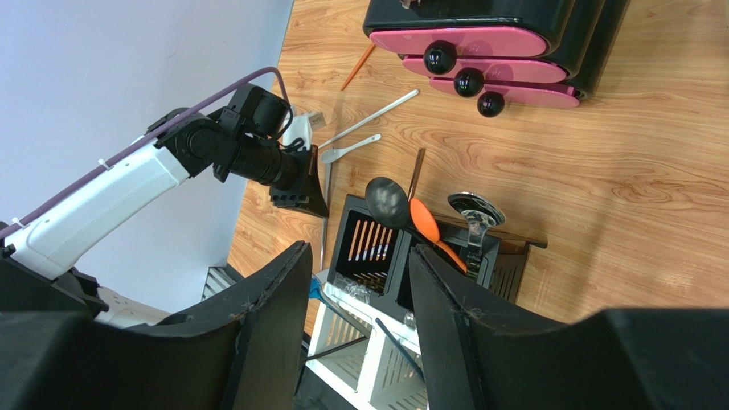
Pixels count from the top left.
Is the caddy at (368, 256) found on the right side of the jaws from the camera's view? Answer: Yes.
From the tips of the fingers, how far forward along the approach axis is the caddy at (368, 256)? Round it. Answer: ~16 centimetres.
